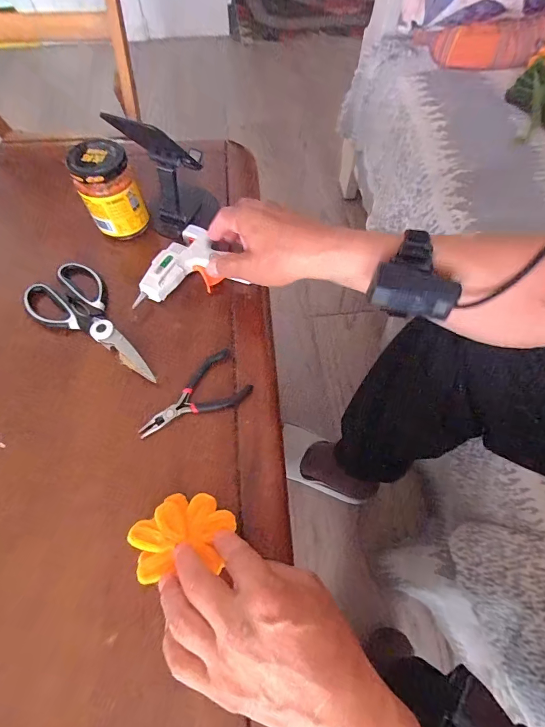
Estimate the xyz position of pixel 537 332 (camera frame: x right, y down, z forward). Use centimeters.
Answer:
(22.2, -2.6, 31.3)

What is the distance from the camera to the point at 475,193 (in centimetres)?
53.6

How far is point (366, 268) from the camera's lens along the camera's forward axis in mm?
342

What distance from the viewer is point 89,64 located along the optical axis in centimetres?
116.8

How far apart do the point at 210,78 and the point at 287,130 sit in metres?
0.312

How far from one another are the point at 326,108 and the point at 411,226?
848mm

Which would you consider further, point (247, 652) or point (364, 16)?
point (364, 16)

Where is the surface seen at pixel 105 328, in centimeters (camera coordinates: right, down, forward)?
(-18.6, -3.8, 41.3)

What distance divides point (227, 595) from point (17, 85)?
1915 mm

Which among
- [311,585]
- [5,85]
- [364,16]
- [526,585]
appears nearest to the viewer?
[311,585]

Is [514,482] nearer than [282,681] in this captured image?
No

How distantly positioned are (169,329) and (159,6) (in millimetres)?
1489

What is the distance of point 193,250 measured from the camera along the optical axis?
44.8cm

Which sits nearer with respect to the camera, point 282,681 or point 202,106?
point 282,681

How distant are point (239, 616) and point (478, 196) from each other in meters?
0.592

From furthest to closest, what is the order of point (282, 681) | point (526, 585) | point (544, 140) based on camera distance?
point (544, 140) → point (526, 585) → point (282, 681)

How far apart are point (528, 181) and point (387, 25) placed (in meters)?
0.423

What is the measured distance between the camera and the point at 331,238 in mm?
347

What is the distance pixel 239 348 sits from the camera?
1.389 feet

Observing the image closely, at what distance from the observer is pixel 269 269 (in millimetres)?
366

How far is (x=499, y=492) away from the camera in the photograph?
0.468 meters

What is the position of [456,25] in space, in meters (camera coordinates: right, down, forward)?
(0.293, -0.537, 0.594)

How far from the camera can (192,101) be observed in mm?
1382
